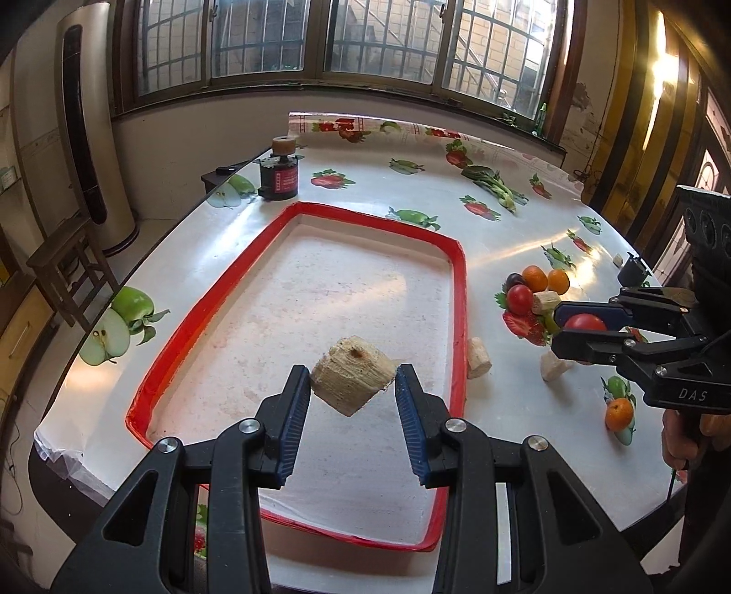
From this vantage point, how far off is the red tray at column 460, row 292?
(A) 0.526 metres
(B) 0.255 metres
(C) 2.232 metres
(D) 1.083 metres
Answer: (B)
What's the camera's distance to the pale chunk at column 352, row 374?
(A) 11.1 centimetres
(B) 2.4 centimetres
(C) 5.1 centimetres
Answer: (A)
